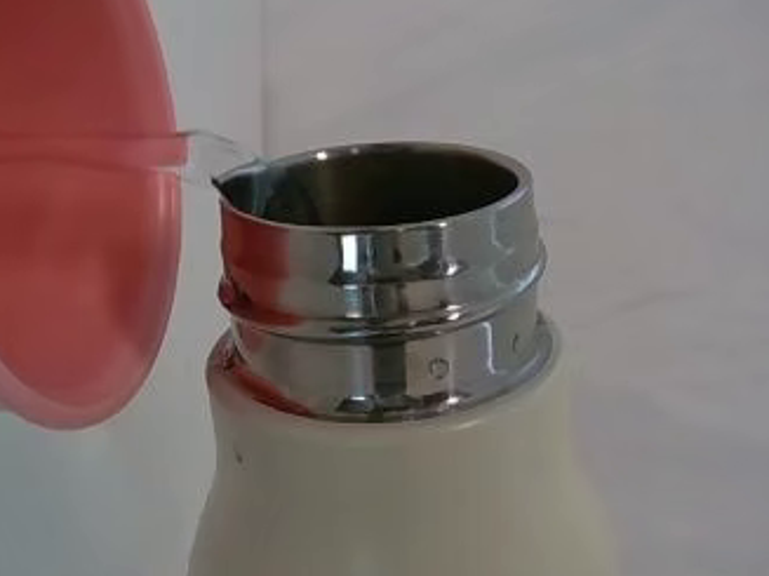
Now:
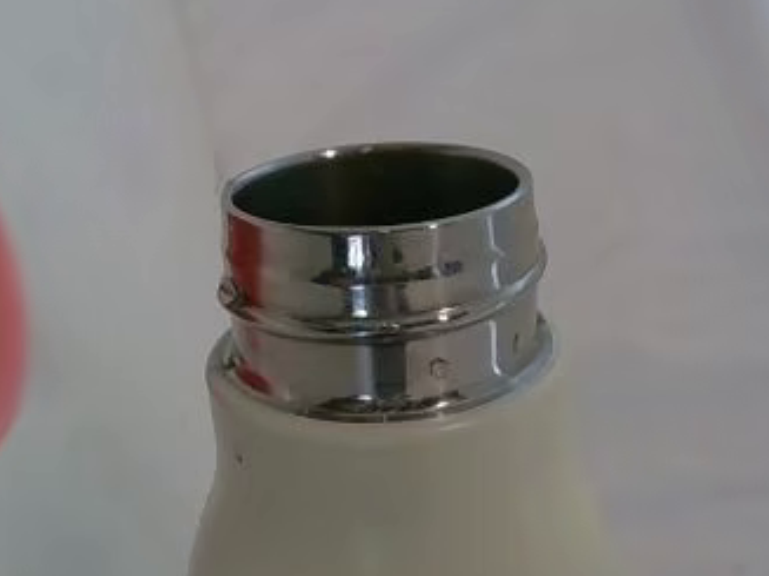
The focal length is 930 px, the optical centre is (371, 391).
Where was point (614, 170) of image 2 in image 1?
[669, 218]
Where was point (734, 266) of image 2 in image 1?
[762, 343]
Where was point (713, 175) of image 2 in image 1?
[764, 248]
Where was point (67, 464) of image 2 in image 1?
hidden
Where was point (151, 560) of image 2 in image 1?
[133, 506]
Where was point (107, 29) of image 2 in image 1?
out of view
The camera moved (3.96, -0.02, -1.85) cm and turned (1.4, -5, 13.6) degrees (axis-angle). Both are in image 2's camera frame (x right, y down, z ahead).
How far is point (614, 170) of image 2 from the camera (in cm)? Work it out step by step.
In image 1: (669, 218)
Lens distortion: small
Corrected for the turn = (669, 218) rotated by (-1.4, 5, -13.6) degrees = (710, 160)
Parallax in x = 710 - 614 = 96 px
Pixels from centre = 710 - 371 = 339 px
Depth = (focal length * move right - pixels from centre * move ahead) / parallax = (930 * 3.96 - 339 * (-1.85)) / 96 = (3682.8 - (-627.15)) / 96 = 4309.95 / 96 = 44.9 cm
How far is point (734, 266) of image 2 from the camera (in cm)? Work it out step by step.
In image 1: (762, 343)
Lens distortion: small
Corrected for the turn = (762, 343) rotated by (-1.4, 5, -13.6) degrees = (839, 260)
Parallax in x = 839 - 734 = 105 px
Pixels from centre = 839 - 371 = 468 px
Depth = (focal length * move right - pixels from centre * move ahead) / parallax = (930 * 3.96 - 468 * (-1.85)) / 105 = (3682.8 - (-865.8)) / 105 = 4548.6 / 105 = 43.3 cm
